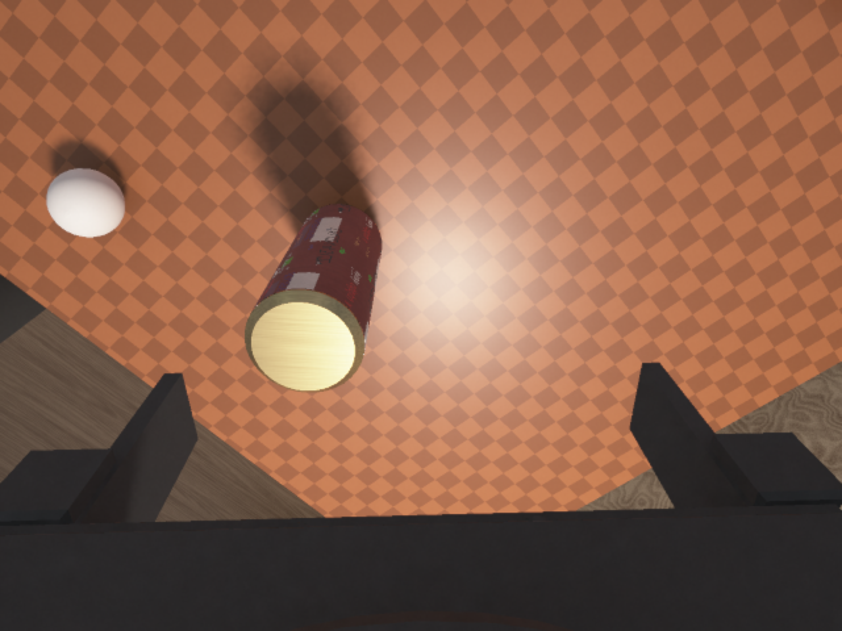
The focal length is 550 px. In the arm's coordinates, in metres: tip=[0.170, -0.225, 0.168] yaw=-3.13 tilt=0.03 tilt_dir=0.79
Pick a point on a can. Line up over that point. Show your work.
Can: at (319, 303)
Where the gripper would land: (418, 168)
Offset right in the image ≈ -0.041 m
Offset up in the image ≈ -0.025 m
Image right, in the arm's axes = (cos(yaw), sin(yaw)) = (cos(-3.13), sin(-3.13)) = (-1.000, -0.012)
Image up, in the arm's axes = (-sin(yaw), cos(yaw)) = (0.012, -1.000)
Move = offset right × image right + offset up × image up = -0.041 × (-1.000, -0.012) + (-0.025) × (0.012, -1.000) = (0.041, 0.025) m
Target = tip + move = (0.170, -0.225) + (0.041, 0.025) = (0.211, -0.200) m
Distance to move = √(0.041² + 0.025²) = 0.048 m
Lined up before moving (within 0.02 m)? 0.048 ≥ 0.02, so no
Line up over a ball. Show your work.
Ball: at (86, 203)
Where the gripper would land: (418, 168)
Offset right in the image ≈ -0.186 m
Offset up in the image ≈ -0.008 m
Image right, in the arm's axes = (cos(yaw), sin(yaw)) = (cos(-3.13), sin(-3.13)) = (-1.000, -0.012)
Image up, in the arm's axes = (-sin(yaw), cos(yaw)) = (0.012, -1.000)
Move = offset right × image right + offset up × image up = -0.186 × (-1.000, -0.012) + (-0.008) × (0.012, -1.000) = (0.186, 0.010) m
Target = tip + move = (0.170, -0.225) + (0.186, 0.010) = (0.356, -0.215) m
Distance to move = √(0.186² + 0.010²) = 0.186 m
Lined up before moving (within 0.02 m)? 0.186 ≥ 0.02, so no
